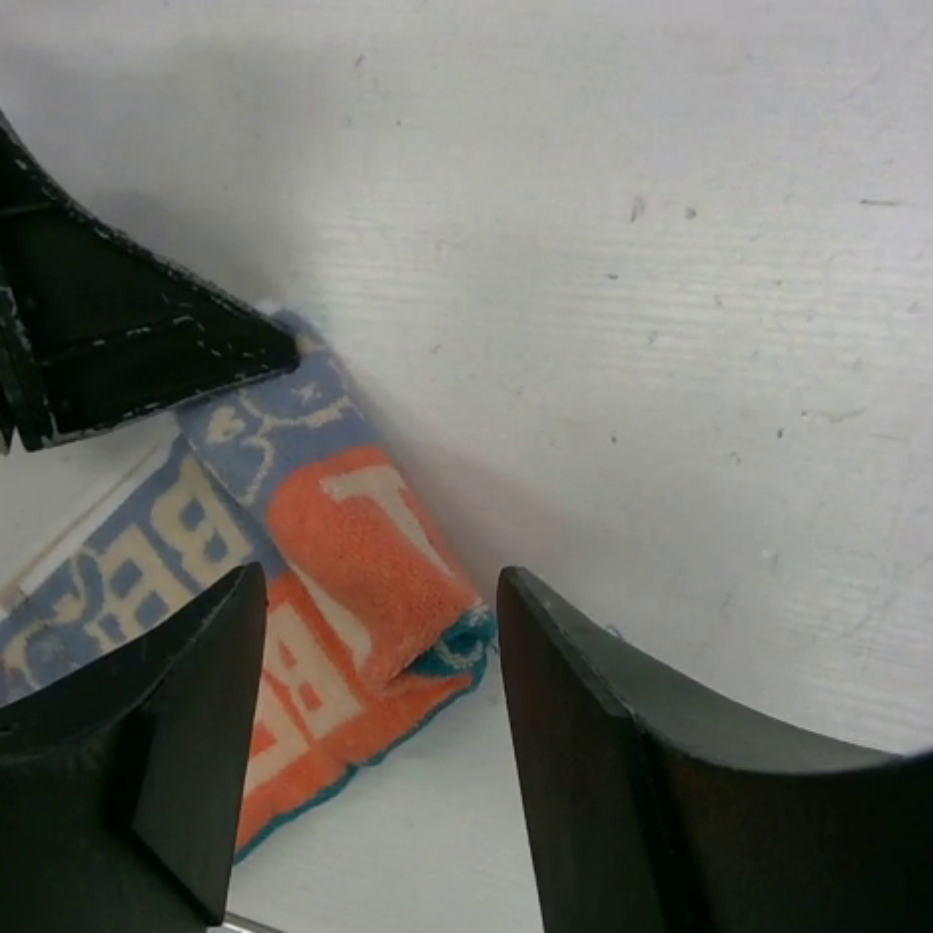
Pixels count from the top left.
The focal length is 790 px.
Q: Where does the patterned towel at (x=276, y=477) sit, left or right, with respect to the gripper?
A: left
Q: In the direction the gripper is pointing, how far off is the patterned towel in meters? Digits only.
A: 0.065
